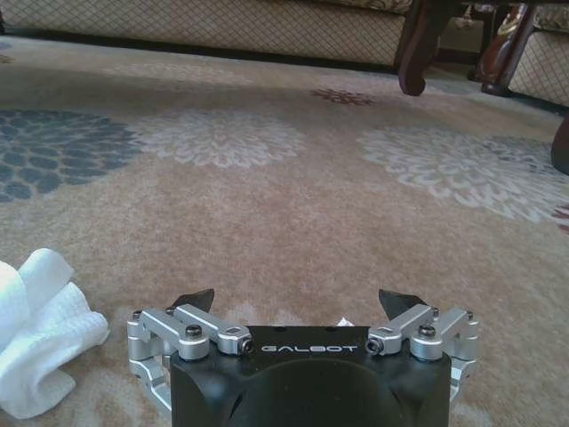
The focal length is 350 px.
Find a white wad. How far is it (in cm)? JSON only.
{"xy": [40, 329], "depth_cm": 21.6}
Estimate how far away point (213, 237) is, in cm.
38.3
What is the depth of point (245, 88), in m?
1.044
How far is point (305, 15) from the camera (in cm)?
147.3
